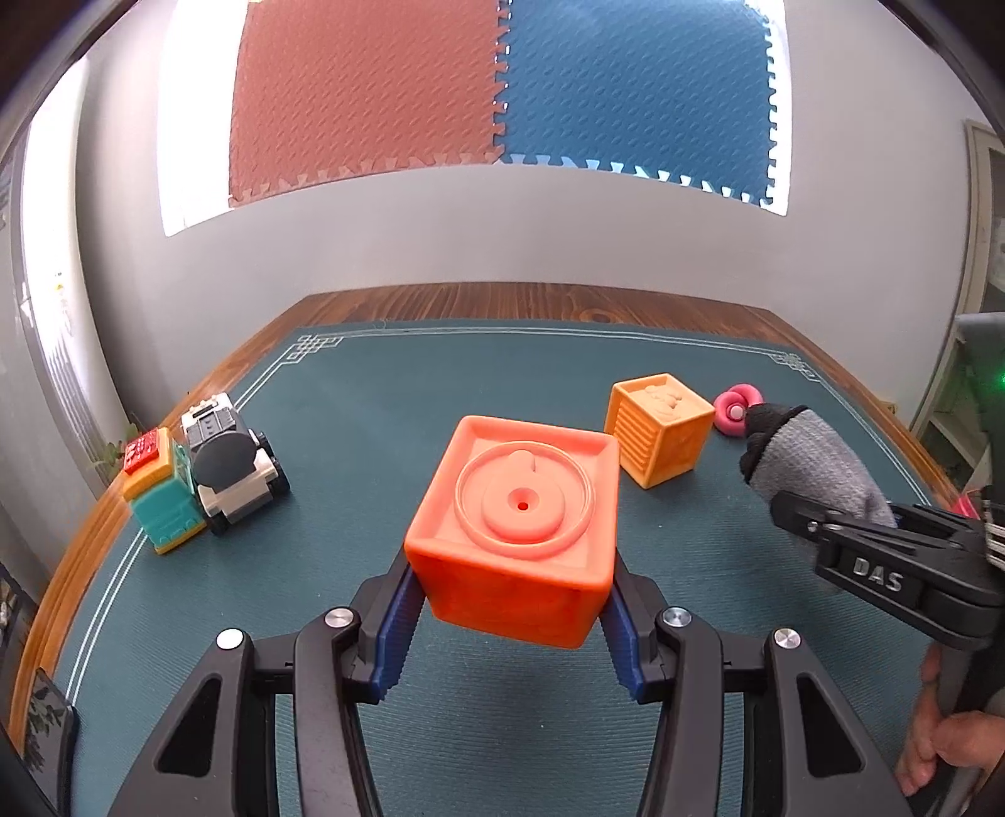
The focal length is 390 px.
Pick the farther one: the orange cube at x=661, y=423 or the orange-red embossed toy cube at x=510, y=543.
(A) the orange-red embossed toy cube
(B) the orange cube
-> (B) the orange cube
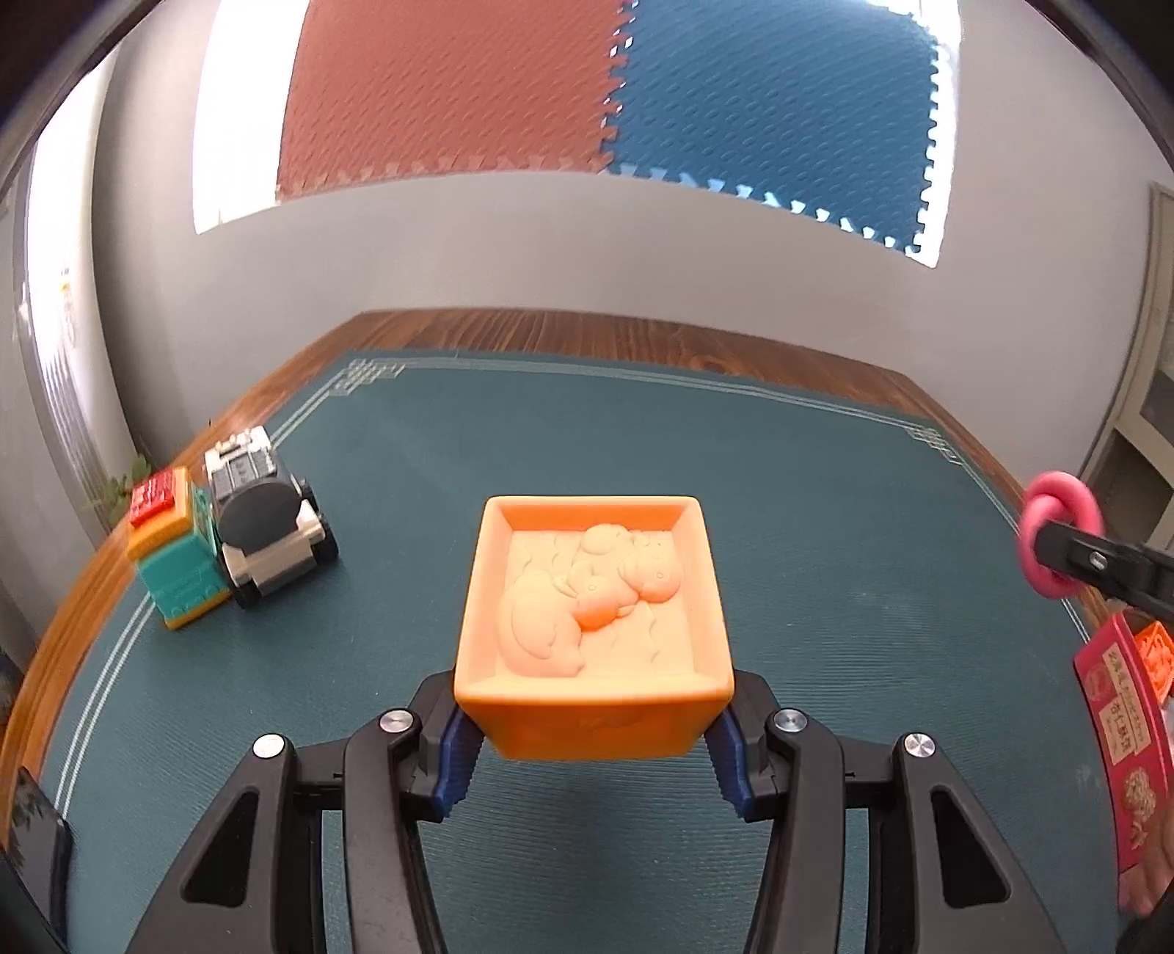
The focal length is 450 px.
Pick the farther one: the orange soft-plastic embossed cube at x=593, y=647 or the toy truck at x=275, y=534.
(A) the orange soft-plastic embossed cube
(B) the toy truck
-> (B) the toy truck
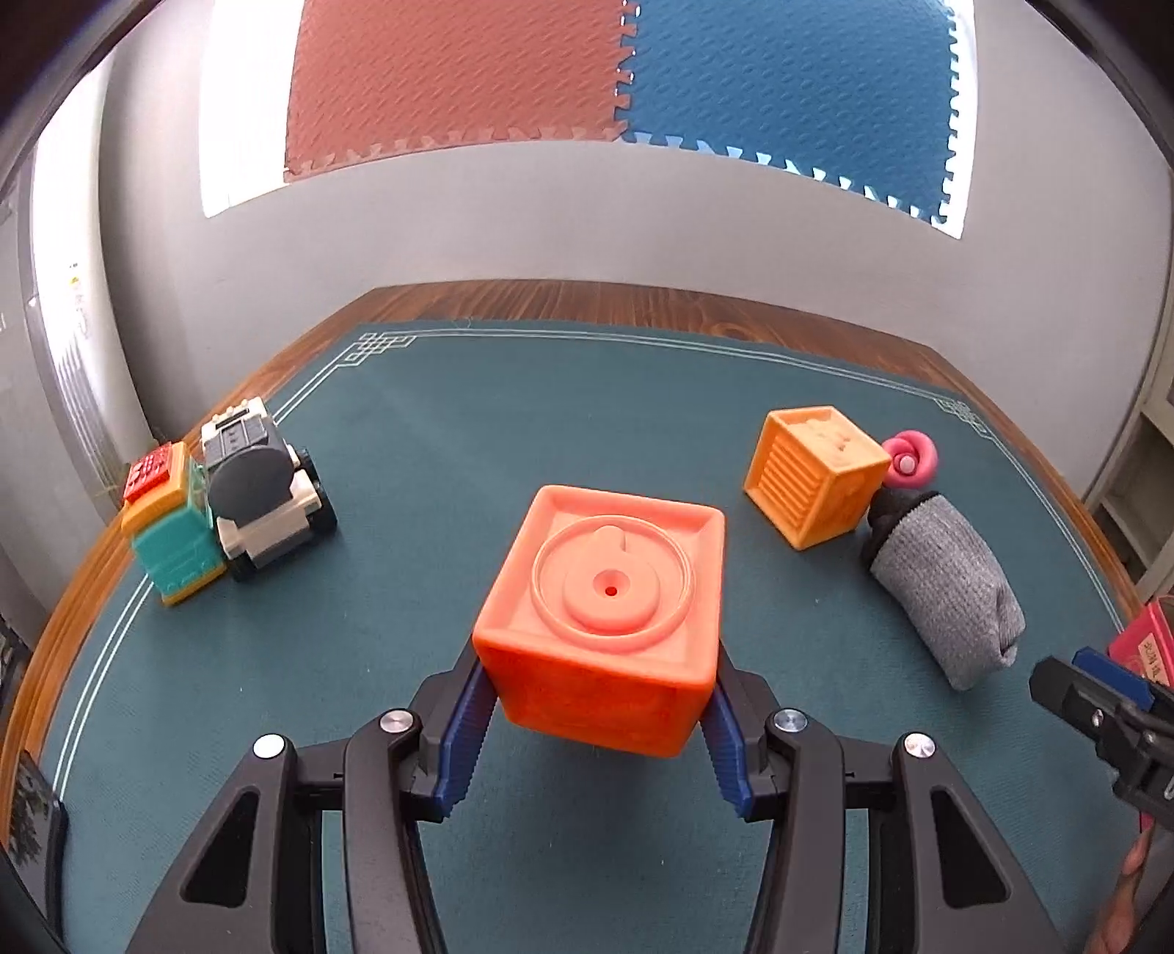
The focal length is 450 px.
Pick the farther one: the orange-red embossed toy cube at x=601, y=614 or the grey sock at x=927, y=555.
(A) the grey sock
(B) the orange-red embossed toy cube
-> (A) the grey sock
